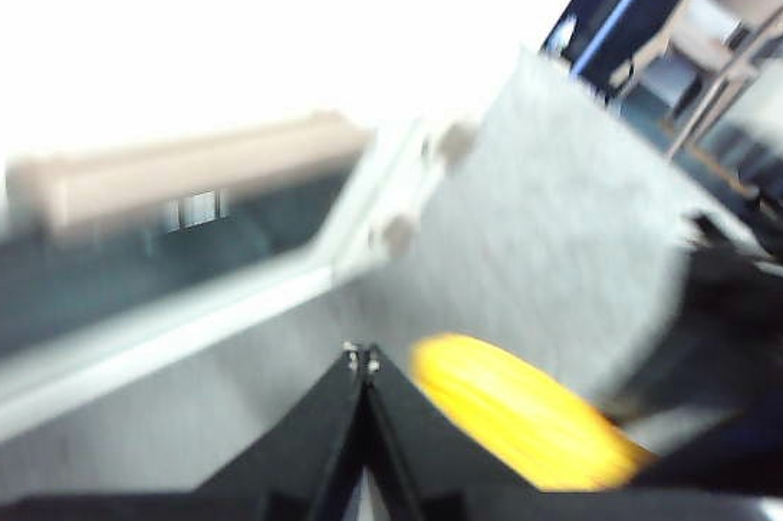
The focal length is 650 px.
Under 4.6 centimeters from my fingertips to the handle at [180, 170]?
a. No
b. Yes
a

